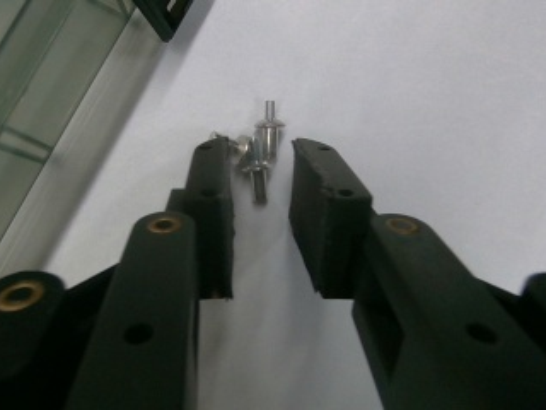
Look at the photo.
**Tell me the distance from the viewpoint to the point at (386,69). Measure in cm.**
12.3 cm

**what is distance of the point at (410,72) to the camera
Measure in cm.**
12.4 cm

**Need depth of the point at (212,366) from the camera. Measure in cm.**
10.9 cm

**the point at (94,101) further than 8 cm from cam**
Yes

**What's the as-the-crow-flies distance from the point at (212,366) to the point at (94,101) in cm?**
8.7 cm

